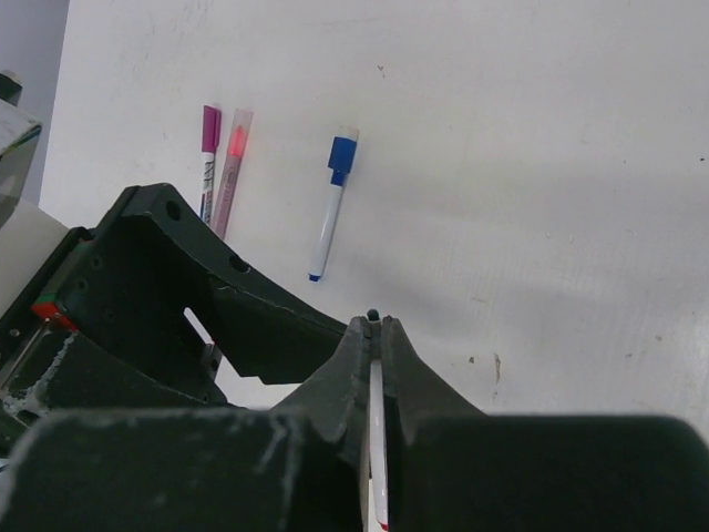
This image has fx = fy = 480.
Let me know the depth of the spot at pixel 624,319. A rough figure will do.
approx. 239 mm

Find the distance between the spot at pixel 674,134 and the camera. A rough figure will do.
approx. 231 mm

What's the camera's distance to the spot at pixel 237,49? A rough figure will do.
approx. 421 mm

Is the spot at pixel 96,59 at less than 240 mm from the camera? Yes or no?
no

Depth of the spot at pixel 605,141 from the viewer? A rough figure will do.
approx. 249 mm

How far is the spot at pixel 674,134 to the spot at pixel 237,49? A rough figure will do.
approx. 346 mm

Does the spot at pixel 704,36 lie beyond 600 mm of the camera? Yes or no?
no

